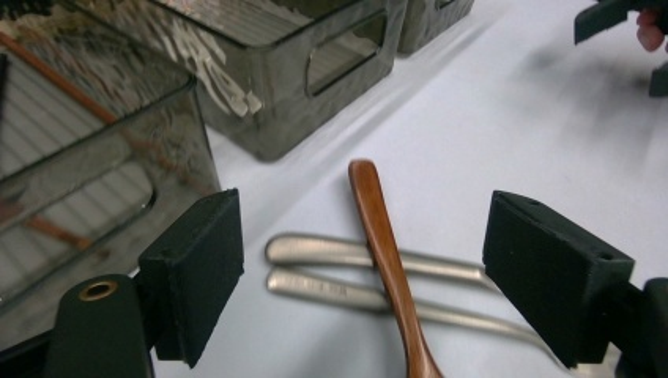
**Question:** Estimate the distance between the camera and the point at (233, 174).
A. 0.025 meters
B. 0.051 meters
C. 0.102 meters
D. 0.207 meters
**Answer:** D.

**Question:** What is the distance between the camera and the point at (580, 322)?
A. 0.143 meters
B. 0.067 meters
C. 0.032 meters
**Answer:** B.

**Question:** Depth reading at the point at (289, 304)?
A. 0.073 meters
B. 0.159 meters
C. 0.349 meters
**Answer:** B.

